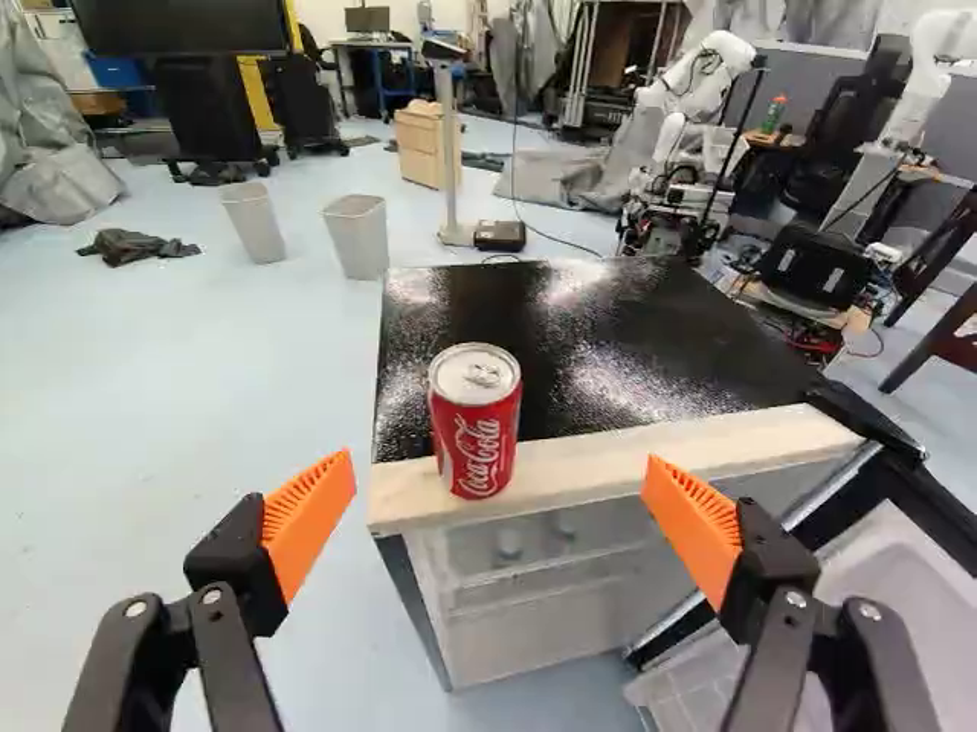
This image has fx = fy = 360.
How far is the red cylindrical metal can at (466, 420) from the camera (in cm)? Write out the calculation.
Physical size: about 5.8 cm
Edges: (431, 420), (518, 420)
Size in pixels = 518 - 431 = 87 px
Distance from the camera = focal length * physical size / size in pixels = 360 * 5.8 / 87 = 24.0 cm
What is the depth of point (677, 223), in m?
2.185
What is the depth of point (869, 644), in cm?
8.8
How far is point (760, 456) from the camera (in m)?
0.308
